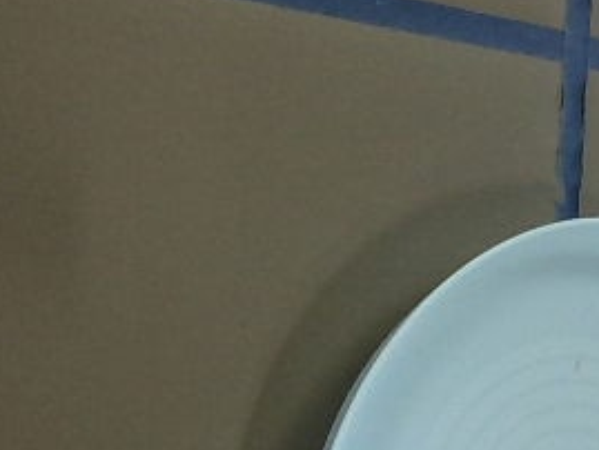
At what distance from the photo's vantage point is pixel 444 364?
0.938ft

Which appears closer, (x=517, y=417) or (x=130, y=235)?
(x=130, y=235)

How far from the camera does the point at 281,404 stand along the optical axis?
0.885ft

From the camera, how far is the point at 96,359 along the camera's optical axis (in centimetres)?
25.1

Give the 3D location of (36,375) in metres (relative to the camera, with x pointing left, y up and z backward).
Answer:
(0.058, -0.033, -0.246)

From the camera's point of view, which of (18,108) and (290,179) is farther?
(290,179)

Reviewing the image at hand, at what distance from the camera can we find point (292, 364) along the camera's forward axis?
0.271 meters

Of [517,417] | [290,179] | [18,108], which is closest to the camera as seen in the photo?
[18,108]

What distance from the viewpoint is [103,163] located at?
0.825ft

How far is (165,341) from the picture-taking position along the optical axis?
25.8cm

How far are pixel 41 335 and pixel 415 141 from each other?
10.9 cm

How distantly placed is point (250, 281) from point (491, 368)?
0.250 feet

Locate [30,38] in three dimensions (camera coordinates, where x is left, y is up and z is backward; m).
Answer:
(0.060, 0.042, -0.244)

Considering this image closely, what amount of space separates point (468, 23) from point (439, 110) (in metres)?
0.027

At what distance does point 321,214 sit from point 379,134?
28mm

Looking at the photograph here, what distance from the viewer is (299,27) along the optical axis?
0.271m

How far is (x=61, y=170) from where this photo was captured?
24.7 cm

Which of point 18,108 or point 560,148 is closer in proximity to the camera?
point 18,108

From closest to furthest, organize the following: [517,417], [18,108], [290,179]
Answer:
[18,108] → [290,179] → [517,417]

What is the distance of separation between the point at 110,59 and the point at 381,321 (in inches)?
3.86

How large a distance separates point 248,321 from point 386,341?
3.5 centimetres

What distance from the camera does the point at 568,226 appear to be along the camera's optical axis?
0.932 ft

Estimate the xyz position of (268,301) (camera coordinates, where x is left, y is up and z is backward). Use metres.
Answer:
(0.008, -0.019, -0.268)
